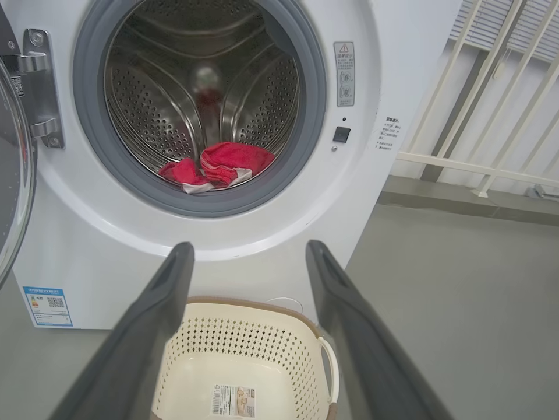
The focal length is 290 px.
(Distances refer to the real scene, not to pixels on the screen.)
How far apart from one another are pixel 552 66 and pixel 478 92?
1.084ft

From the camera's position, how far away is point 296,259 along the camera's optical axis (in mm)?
517

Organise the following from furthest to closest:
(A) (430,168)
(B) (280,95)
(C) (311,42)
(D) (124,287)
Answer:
(A) (430,168) → (B) (280,95) → (D) (124,287) → (C) (311,42)

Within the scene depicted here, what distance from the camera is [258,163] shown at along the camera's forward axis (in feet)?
1.700

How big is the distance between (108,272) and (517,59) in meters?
1.808

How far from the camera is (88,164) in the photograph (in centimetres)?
36.4

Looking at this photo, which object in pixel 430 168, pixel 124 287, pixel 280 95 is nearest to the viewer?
pixel 124 287

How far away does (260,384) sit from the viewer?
531 millimetres

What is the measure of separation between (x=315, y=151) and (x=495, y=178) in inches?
64.04

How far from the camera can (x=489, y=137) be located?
152.2cm

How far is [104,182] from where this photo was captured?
0.382 metres

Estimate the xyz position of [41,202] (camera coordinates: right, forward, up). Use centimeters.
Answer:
(-33.6, 35.7, 1.0)

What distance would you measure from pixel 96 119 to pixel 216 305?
361 mm

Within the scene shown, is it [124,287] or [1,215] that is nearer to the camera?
[1,215]

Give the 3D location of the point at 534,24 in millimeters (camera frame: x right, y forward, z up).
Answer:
(1097, 1232, 797)

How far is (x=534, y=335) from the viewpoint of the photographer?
0.858 meters

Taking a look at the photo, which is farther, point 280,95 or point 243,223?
point 280,95

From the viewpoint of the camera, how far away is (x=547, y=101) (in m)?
1.429

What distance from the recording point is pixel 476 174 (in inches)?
66.30

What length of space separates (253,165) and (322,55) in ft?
0.713

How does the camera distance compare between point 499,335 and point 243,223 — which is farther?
point 499,335

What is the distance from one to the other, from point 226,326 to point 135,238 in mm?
239

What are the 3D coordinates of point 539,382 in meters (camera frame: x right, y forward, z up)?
(0.624, 0.707, -0.413)
